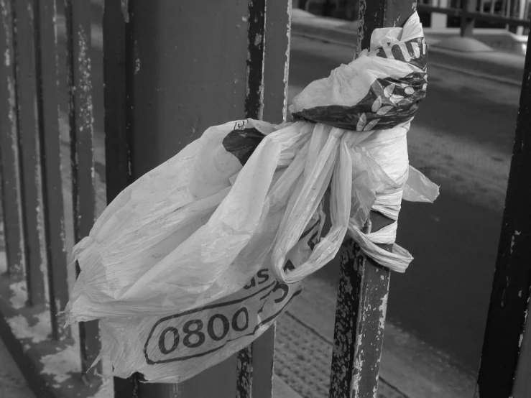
* **the torn plastic depth:** 894 mm.
* **farther of the surface at (527, 301) and the surface at (84, 294):** The surface at (84, 294).
* **depth at the surface at (137, 204):** 945 mm.
* **depth to the surface at (405, 70):** 855 mm.
* **distance the surface at (137, 204) to the torn plastic at (254, 218):** 119 mm.
